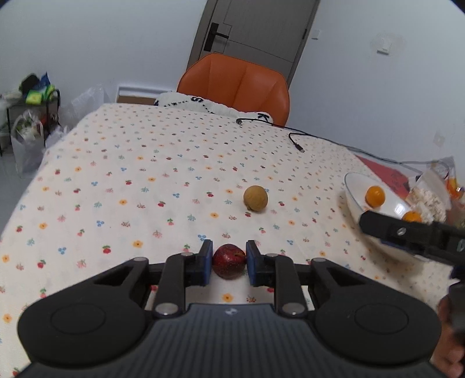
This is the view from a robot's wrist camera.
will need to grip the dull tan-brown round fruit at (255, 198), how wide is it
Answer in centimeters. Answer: about 2.6 centimeters
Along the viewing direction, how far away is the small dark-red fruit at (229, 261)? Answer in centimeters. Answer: about 14.0 centimeters
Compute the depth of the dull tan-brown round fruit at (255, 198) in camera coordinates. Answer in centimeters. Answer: about 22.3 centimeters
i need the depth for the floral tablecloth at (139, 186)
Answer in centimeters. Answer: about 20.7 centimeters
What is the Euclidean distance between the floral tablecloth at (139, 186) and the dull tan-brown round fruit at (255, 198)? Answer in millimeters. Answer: about 119 millimeters
